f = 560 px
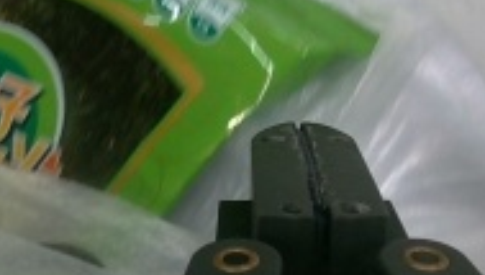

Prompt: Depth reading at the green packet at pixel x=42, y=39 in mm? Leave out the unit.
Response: 130

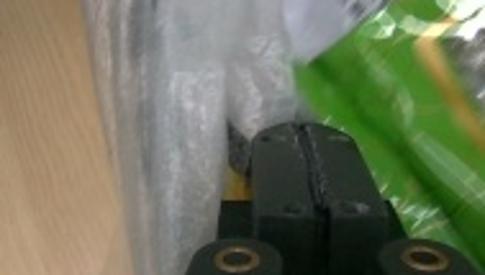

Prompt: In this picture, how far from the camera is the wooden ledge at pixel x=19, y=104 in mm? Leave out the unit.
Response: 182

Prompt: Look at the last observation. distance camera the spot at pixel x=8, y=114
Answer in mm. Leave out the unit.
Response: 182

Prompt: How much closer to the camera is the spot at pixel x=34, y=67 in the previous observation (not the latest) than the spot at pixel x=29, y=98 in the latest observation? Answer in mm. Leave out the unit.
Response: 53

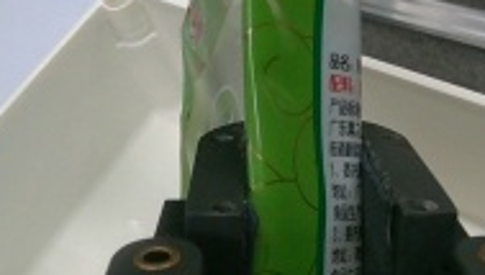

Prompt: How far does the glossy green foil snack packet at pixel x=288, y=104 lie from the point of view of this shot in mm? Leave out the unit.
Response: 85

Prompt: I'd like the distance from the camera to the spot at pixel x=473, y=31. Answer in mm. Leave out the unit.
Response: 1235

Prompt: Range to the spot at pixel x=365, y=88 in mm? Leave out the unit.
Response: 231

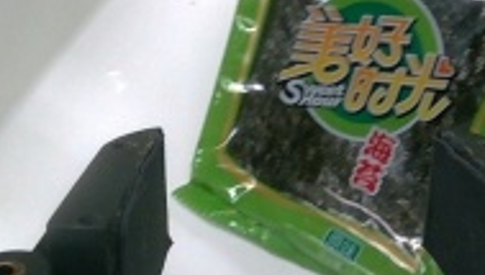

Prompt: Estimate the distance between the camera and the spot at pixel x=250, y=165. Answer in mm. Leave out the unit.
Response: 210

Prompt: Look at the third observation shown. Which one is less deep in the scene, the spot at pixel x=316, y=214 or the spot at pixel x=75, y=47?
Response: spot at pixel x=316, y=214

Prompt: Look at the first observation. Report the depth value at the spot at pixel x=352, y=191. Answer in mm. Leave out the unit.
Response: 83

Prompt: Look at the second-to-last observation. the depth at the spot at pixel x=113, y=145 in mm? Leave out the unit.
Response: 320

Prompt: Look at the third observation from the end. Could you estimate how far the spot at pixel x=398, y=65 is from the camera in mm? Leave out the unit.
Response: 107

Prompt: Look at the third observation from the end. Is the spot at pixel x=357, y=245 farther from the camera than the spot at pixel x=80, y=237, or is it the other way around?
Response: spot at pixel x=80, y=237

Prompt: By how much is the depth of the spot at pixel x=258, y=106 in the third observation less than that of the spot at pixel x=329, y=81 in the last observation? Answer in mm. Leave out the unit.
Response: 104

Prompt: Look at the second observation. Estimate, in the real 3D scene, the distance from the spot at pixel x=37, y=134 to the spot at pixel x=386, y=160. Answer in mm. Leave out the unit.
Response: 121

